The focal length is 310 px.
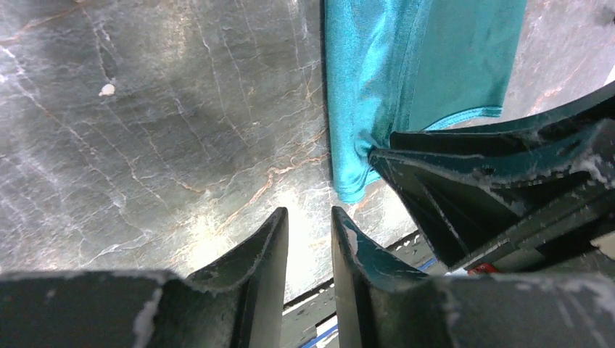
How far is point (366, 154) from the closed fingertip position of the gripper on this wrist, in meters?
0.060

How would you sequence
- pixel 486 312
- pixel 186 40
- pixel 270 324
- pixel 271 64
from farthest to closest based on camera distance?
1. pixel 271 64
2. pixel 186 40
3. pixel 270 324
4. pixel 486 312

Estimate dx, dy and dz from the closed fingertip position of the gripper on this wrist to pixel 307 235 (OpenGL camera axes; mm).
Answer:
(-1, -21, -55)

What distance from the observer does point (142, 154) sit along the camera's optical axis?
0.388 ft

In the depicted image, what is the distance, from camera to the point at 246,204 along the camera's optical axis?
160 millimetres

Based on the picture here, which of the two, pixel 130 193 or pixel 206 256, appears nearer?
pixel 130 193

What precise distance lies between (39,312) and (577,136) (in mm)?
140

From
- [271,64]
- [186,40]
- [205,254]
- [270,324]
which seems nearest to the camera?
[270,324]

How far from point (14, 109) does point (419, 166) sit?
6.30 inches

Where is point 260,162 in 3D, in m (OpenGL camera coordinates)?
(-0.025, 0.006, -0.155)

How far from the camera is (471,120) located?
0.869ft

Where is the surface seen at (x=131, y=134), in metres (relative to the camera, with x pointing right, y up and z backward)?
(-0.065, 0.015, -0.113)

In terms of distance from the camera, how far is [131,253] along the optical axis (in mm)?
133

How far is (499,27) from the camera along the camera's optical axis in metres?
0.212

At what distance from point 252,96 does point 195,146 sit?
0.032 metres

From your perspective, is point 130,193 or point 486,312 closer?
point 486,312

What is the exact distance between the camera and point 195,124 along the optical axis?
126mm

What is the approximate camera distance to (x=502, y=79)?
0.233 metres

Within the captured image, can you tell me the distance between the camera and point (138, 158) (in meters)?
0.118

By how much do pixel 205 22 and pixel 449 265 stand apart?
0.160 metres

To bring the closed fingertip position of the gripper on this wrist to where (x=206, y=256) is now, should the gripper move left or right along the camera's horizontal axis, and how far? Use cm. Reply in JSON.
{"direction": "left", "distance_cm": 5.2}

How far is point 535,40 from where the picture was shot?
0.948 feet

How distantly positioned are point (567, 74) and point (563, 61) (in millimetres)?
39

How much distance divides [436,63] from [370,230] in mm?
132

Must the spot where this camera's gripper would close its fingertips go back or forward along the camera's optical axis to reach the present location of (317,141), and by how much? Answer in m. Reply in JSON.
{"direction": "forward", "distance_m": 0.023}

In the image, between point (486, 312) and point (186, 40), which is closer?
point (486, 312)

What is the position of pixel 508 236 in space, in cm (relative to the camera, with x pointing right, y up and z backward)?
(7.9, -2.5, -12.5)
